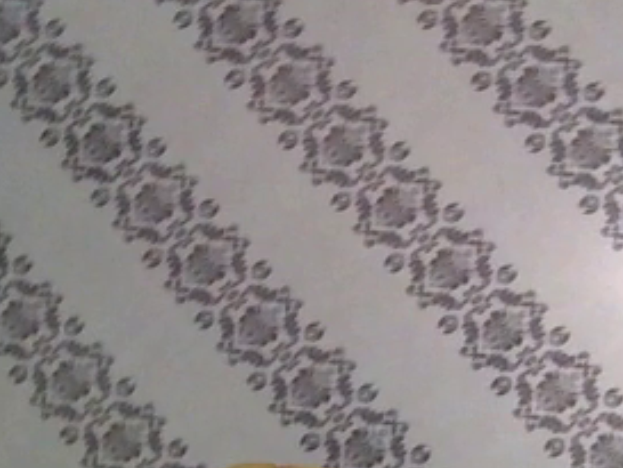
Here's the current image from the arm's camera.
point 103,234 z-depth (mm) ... 666
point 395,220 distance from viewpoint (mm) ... 664
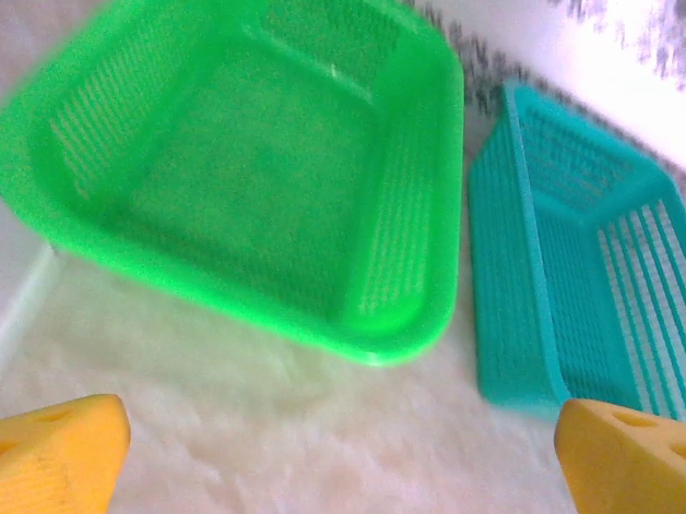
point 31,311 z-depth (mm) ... 237
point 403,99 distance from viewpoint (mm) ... 461
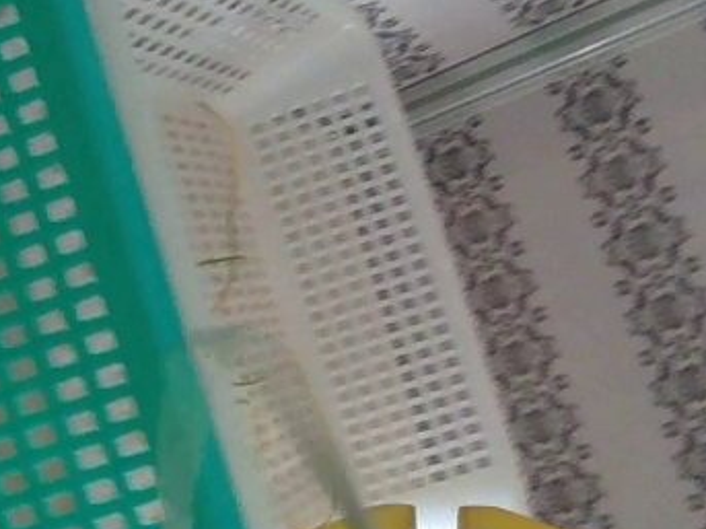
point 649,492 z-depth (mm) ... 634
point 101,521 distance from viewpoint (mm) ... 249
